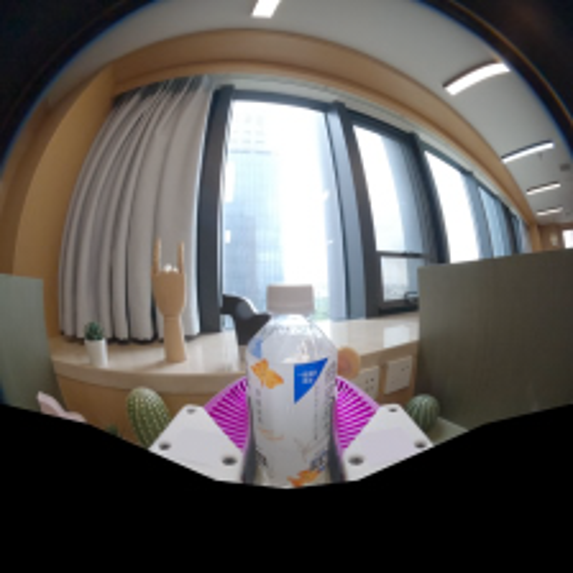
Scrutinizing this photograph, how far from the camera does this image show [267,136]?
3.493ft

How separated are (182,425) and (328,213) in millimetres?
1228

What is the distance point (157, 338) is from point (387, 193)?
143.6cm

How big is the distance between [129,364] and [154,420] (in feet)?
0.553

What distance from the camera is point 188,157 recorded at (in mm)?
721

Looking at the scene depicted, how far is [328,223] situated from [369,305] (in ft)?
1.603

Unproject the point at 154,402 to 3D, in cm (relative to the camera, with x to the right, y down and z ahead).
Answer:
(-22.8, 20.2, 29.4)

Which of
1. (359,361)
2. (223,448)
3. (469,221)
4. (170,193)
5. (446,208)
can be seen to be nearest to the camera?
(223,448)

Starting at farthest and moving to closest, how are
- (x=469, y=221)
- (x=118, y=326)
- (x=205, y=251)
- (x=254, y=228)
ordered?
(x=469, y=221)
(x=254, y=228)
(x=205, y=251)
(x=118, y=326)

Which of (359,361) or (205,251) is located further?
(205,251)

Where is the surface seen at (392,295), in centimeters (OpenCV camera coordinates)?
(59.0, 5.4, 115.8)

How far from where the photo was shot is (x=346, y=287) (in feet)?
3.895

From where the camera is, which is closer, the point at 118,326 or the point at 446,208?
the point at 118,326

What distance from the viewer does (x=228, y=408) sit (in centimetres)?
9.9

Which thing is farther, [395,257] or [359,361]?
[395,257]

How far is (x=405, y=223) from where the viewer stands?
1263mm

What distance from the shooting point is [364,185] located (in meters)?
1.094

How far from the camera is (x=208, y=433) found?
0.075 m

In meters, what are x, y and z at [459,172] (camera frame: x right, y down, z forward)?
(1.964, -1.292, 1.696)

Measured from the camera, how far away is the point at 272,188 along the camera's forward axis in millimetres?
1071

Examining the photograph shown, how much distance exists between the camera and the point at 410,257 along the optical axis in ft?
3.923

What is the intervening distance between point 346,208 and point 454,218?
3.981ft

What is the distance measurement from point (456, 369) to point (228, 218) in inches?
40.81
